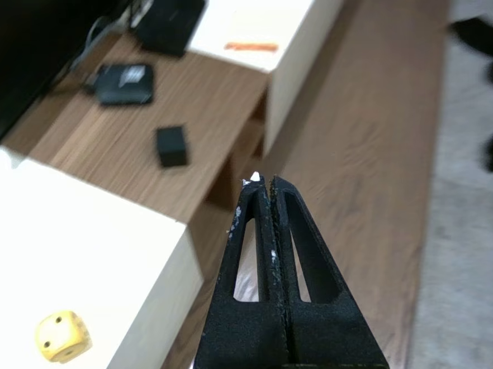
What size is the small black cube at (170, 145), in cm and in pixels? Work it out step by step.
Actual size ≈ 6.1 cm
Endpoints: (168, 126), (173, 166)
Apparent size = √((173 - 168)² + (166 - 126)²) = 40 px
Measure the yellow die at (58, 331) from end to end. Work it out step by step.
Actual size ≈ 6.2 cm
Endpoints: (49, 315), (73, 358)
Apparent size = √((73 - 49)² + (358 - 315)²) = 49 px
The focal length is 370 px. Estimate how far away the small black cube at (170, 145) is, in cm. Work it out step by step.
Depth = focal length × actual size / apparent size = 370 × 6.1 / 40 = 56.4 cm
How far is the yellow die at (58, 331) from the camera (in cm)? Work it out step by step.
Depth = focal length × actual size / apparent size = 370 × 6.2 / 49 = 46.8 cm
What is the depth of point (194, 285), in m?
0.72
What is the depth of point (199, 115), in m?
0.63
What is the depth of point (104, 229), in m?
0.55
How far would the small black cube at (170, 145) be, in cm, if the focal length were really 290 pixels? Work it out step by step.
Depth = focal length × actual size / apparent size = 290 × 6.1 / 40 = 44.2 cm
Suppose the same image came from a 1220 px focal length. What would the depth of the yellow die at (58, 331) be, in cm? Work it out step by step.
Depth = focal length × actual size / apparent size = 1220 × 6.2 / 49 = 154.4 cm
